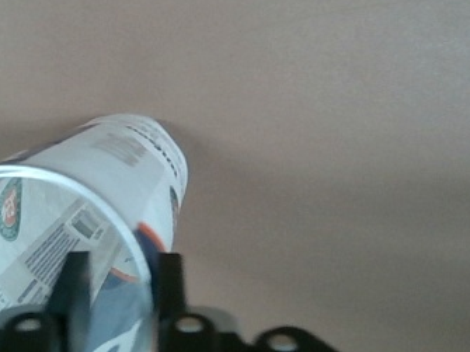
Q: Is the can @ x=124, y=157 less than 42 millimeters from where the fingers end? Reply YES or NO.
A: NO
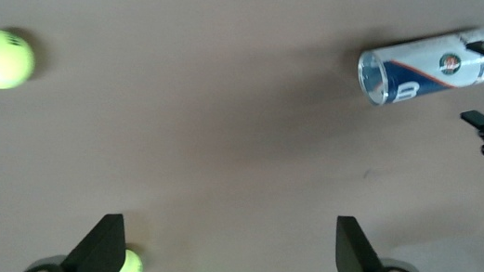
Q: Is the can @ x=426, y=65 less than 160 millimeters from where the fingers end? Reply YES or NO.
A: NO
